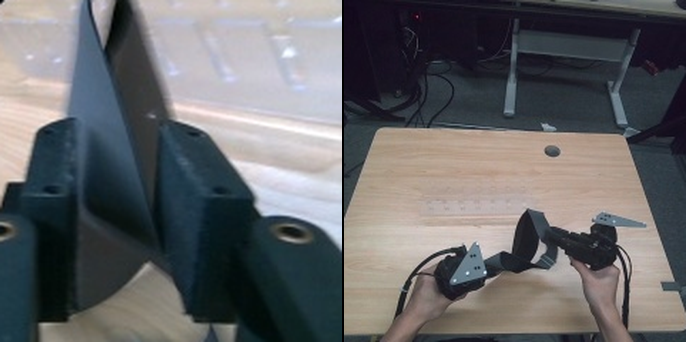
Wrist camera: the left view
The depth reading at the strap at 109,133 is 4.6 inches.
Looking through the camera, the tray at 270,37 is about 8.8 inches away.
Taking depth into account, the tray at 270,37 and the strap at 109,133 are 5.2 inches apart.
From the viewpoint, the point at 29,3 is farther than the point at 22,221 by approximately 18.0 inches.
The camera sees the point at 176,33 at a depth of 10.1 inches.
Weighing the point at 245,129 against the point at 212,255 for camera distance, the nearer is the point at 212,255.
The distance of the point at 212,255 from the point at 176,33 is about 7.7 inches.
